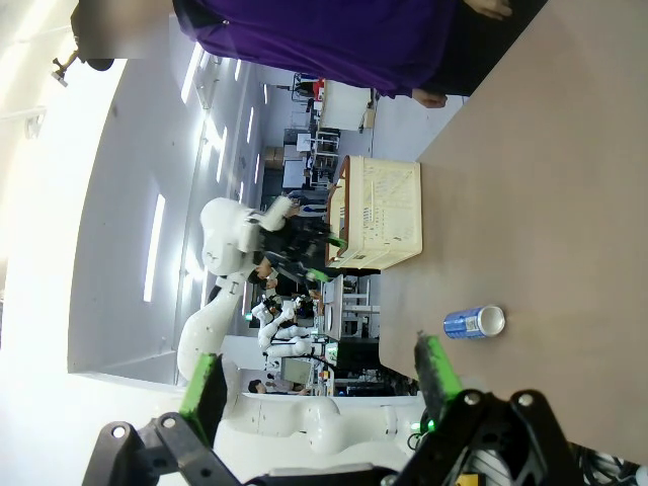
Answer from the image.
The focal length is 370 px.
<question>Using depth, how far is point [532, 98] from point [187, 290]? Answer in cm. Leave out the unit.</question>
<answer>408</answer>
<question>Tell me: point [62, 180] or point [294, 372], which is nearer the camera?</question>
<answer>point [62, 180]</answer>
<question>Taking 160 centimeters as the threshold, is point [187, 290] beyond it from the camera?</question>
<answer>yes</answer>
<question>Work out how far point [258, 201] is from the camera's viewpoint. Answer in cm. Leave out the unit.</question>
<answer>481</answer>
